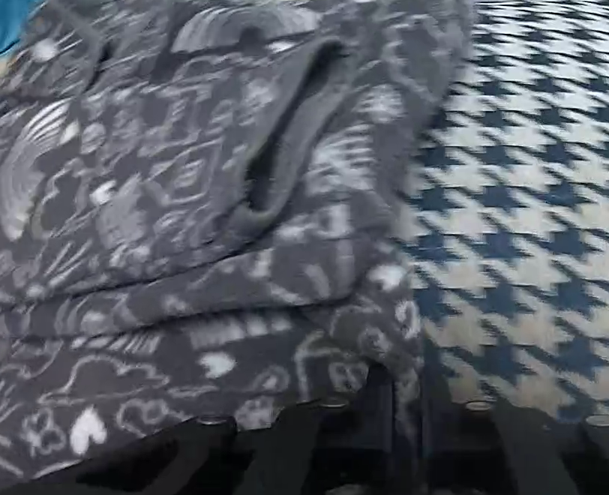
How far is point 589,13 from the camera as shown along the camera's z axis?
0.847ft

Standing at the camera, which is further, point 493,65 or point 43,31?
point 43,31

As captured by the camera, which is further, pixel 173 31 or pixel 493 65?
pixel 173 31

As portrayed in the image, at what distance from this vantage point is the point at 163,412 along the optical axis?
16.2cm

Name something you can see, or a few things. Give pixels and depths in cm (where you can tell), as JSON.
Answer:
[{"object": "sleeve cuff", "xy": [288, 147]}, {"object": "garment", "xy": [139, 177], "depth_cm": 22.7}]

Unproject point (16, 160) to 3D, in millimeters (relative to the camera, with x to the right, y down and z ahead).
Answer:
(-149, -43, 257)

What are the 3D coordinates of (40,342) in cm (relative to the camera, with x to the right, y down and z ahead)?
(-10.6, 3.6, 20.1)

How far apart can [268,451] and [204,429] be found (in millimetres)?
13

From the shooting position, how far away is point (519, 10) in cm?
27.2

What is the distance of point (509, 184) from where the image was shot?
0.656 feet

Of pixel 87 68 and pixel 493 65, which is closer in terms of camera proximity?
pixel 493 65

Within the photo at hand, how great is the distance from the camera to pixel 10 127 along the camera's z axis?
0.272 meters

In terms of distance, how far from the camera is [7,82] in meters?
0.323

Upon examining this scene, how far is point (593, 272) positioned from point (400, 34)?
11.0cm

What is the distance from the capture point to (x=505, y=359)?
0.162 metres

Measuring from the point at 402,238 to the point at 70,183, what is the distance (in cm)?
15.4

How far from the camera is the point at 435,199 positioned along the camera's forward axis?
0.675 ft

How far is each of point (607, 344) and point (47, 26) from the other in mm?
370
